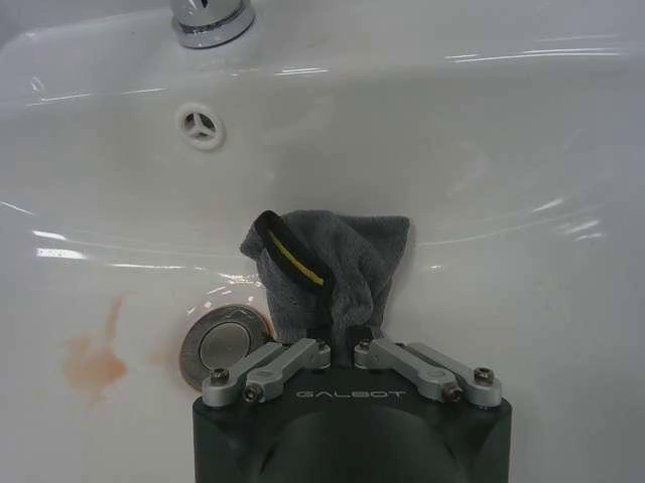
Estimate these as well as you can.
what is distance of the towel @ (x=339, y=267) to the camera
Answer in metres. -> Somewhere near 0.212 metres.
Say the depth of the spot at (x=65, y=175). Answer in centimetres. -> Approximately 26.4 centimetres.
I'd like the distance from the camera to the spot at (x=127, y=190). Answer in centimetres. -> The depth is 26.6 centimetres.
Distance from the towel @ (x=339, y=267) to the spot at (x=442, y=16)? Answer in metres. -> Around 0.137 metres.
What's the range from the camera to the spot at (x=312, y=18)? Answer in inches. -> The depth is 8.3 inches.
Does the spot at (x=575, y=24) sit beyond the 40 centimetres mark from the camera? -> No.
